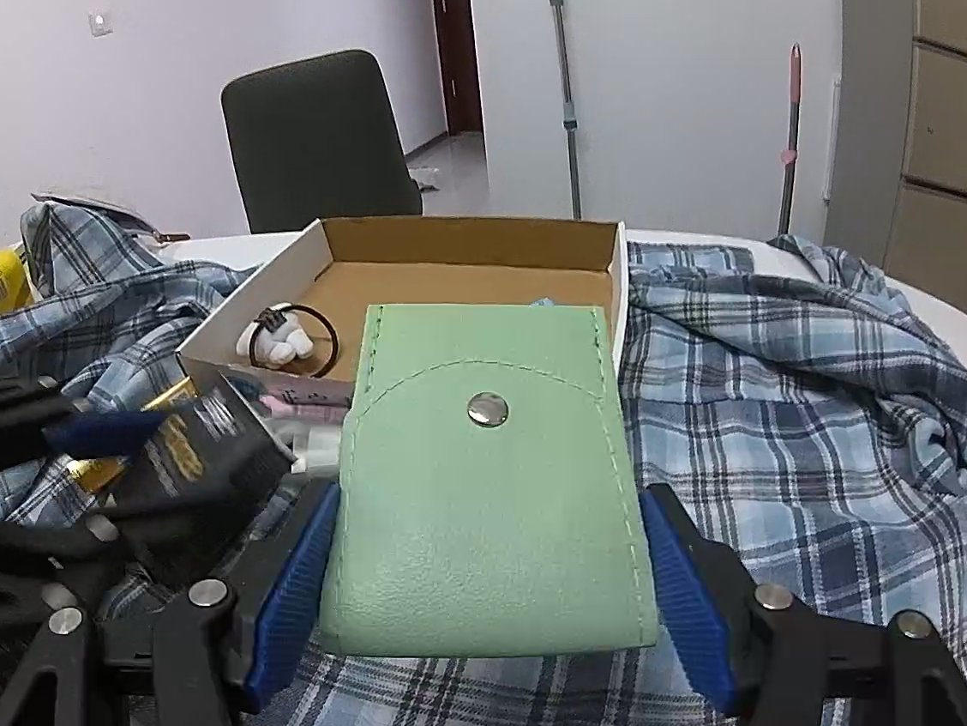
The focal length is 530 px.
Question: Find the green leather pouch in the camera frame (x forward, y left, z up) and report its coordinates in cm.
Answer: (10.7, -0.1, -3.8)

